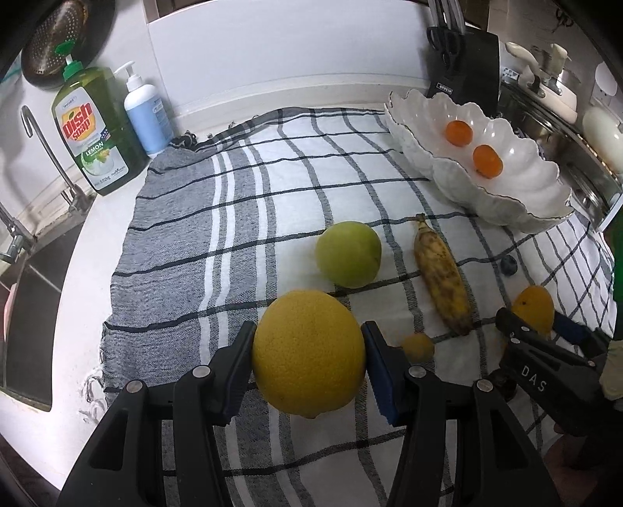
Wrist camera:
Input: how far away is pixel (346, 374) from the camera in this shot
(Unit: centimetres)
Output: 8.4
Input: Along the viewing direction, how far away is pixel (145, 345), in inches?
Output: 6.3
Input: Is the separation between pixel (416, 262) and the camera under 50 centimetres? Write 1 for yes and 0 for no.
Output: 1
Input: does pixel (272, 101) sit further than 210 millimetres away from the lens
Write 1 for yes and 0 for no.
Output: 1
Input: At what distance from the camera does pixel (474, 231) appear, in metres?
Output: 0.209
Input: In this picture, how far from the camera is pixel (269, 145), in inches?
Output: 11.9
